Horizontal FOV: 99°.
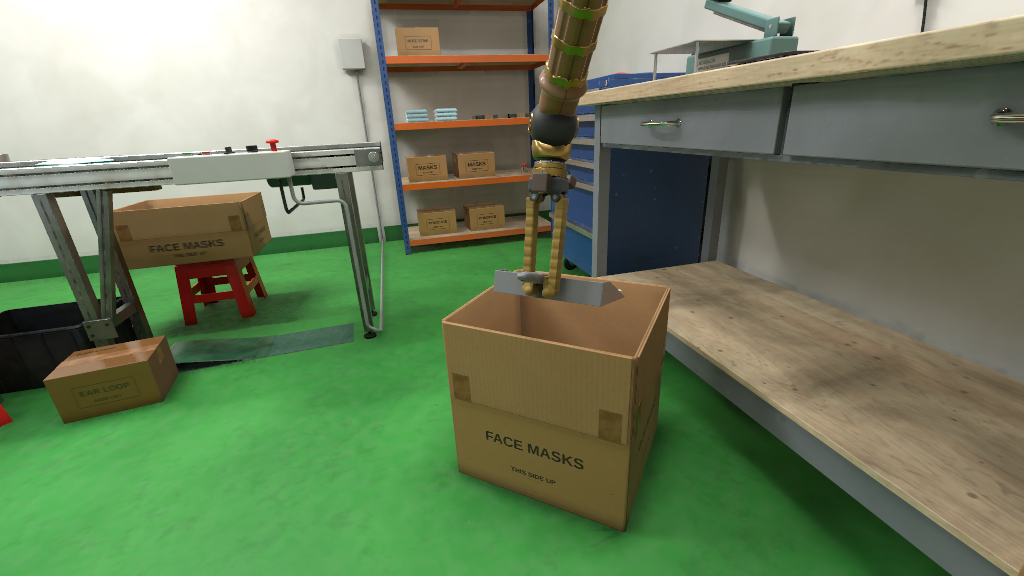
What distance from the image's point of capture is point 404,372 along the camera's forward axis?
1563 mm

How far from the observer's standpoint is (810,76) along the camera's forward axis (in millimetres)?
684

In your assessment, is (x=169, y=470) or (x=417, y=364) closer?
(x=169, y=470)

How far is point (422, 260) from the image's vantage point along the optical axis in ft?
9.40

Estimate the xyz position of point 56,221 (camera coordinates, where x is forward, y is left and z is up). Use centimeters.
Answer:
(141.8, 148.0, 21.6)

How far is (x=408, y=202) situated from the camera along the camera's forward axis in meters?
3.34

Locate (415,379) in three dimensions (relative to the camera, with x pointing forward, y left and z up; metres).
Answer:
(1.517, 0.335, -0.318)

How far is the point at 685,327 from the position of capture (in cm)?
125.4

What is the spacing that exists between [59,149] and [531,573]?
3647 mm

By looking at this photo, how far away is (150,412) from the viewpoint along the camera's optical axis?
140.5 cm

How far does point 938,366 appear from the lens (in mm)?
1011

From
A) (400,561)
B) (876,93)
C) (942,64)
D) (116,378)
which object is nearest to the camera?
(942,64)

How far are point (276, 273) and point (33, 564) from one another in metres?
2.01

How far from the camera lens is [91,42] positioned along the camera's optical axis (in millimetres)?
2560

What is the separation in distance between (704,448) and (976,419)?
20.48 inches

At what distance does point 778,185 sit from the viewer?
1.55 metres

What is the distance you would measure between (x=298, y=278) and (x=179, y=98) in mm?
1407

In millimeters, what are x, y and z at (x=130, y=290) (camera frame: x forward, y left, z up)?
(1747, 1527, -10)

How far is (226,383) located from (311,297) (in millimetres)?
822

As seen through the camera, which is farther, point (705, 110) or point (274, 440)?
point (274, 440)

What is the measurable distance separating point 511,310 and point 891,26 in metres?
1.26

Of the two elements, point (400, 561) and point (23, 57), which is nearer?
point (400, 561)

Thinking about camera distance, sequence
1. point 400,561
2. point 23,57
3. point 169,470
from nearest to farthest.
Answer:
point 400,561 < point 169,470 < point 23,57
